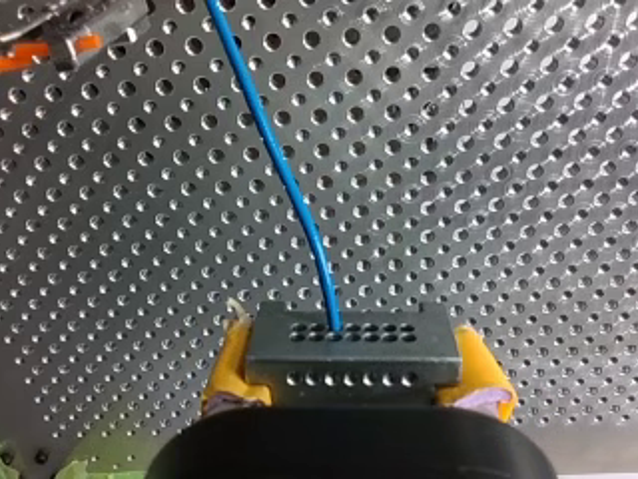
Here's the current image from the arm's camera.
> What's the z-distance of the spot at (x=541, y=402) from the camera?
17.2 inches
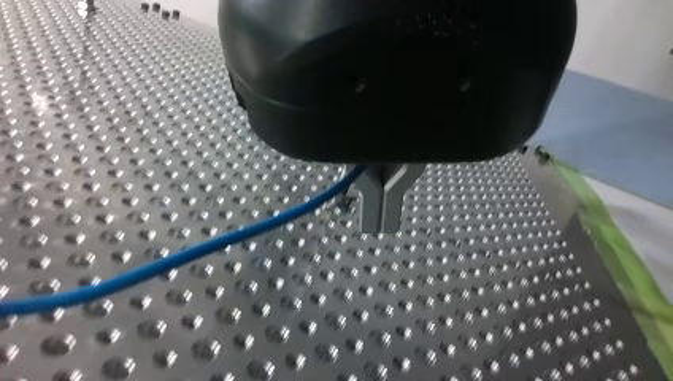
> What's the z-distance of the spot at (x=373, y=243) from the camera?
10.7 inches
